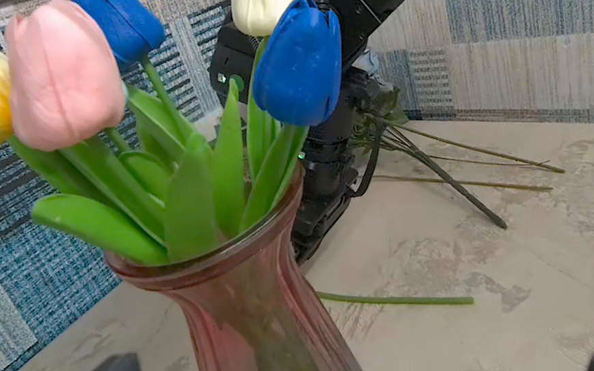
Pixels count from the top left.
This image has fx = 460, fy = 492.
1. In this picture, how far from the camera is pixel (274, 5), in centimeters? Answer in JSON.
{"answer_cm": 22}
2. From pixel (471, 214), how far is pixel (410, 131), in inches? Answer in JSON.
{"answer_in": 9}
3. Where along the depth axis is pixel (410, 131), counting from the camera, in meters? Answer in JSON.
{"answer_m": 0.72}
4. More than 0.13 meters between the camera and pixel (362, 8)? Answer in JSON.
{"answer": true}
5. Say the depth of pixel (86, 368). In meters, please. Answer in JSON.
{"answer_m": 0.52}
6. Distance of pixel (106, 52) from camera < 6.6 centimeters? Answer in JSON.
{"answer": false}
